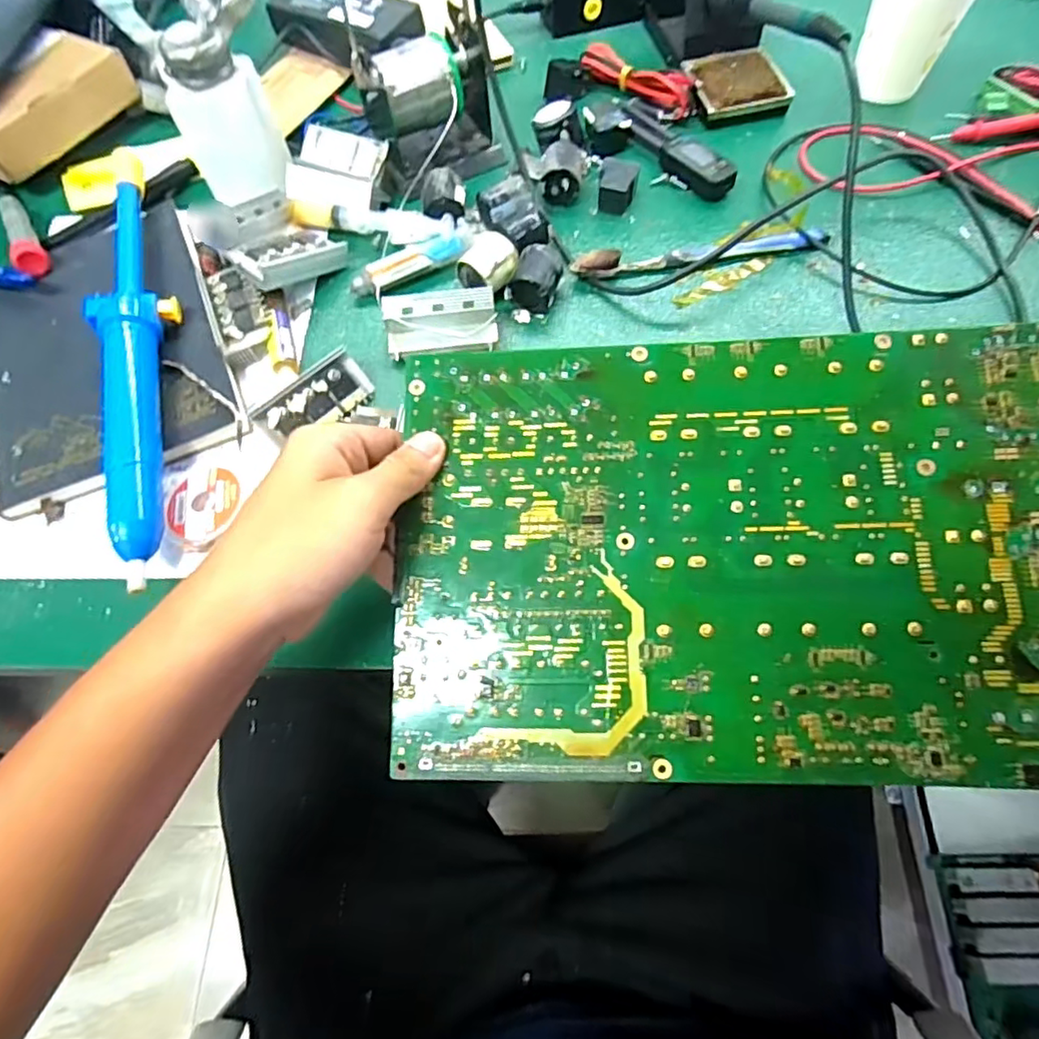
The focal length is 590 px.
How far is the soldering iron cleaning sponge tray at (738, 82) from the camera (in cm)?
47.5
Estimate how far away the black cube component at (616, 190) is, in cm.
43.2
